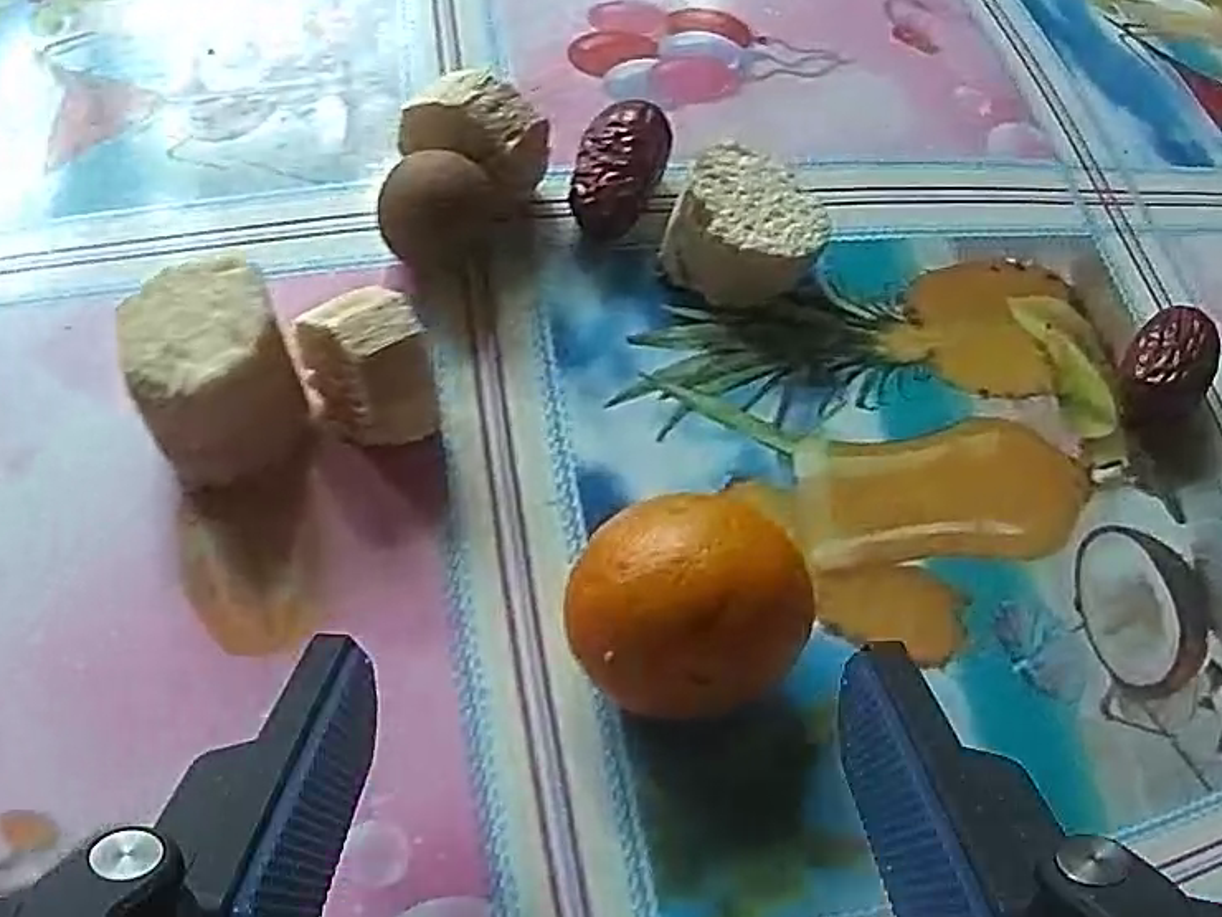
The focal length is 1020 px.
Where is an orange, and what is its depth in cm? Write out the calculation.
Position in the image: (684, 607)
Opposite edges: (565, 606), (813, 606)
Size in the image = 813 - 565 = 248 px
Real size ≈ 3.3 cm
Distance from the camera = focal length · real size / size in the image = 1020 · 3.3 / 248 = 13.6 cm
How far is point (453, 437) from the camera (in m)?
0.170
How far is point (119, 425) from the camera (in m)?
0.164
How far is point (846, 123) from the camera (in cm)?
22.2
